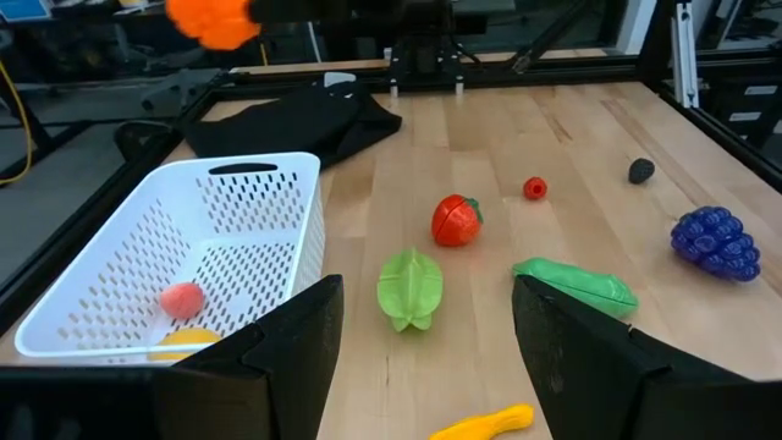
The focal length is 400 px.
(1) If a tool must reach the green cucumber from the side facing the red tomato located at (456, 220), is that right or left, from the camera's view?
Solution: left
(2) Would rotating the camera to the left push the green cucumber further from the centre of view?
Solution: yes
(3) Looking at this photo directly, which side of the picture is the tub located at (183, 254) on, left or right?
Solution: left
